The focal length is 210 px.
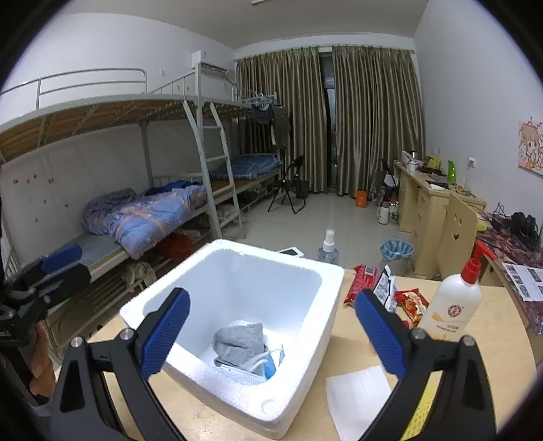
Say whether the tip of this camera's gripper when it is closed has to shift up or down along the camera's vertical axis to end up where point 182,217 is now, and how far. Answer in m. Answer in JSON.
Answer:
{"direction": "up", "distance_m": 0.139}

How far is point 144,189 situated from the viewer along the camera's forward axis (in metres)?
2.159

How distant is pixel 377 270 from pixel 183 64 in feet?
11.328

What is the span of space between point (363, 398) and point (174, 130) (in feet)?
10.211

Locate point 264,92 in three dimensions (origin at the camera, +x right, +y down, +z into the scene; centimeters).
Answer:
(-14.0, -252.2, 317.6)

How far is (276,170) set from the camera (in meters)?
3.417

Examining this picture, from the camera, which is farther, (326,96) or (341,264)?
(326,96)

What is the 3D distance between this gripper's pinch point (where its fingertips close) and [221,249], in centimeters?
15.3

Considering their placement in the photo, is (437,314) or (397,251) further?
(397,251)

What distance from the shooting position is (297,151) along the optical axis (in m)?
3.453

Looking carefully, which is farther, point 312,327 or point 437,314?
point 437,314

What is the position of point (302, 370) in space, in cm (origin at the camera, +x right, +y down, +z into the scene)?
(2.0, 9.2, 11.4)

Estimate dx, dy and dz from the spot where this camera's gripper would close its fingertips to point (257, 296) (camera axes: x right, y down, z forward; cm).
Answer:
(-2.0, 5.4, 14.6)

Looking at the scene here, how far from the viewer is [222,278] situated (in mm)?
272

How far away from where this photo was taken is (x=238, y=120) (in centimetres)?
361.3

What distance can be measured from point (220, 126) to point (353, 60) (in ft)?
8.472

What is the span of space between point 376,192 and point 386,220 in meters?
0.652

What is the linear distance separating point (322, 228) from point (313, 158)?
160.9 centimetres

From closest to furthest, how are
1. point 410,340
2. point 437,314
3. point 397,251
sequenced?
1. point 410,340
2. point 437,314
3. point 397,251

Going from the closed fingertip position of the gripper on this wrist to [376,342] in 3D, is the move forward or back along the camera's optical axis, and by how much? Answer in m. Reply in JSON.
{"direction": "back", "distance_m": 0.050}

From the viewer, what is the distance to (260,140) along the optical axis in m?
3.623

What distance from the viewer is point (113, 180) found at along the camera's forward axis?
1744 mm

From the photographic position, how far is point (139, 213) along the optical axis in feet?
3.979

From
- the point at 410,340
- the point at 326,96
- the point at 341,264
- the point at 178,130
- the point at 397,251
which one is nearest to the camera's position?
the point at 410,340

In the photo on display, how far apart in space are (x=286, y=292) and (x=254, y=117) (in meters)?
2.759

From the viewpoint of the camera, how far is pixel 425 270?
135.4 centimetres

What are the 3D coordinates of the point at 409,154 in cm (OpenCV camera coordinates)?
(183.9, -101.8, 219.5)
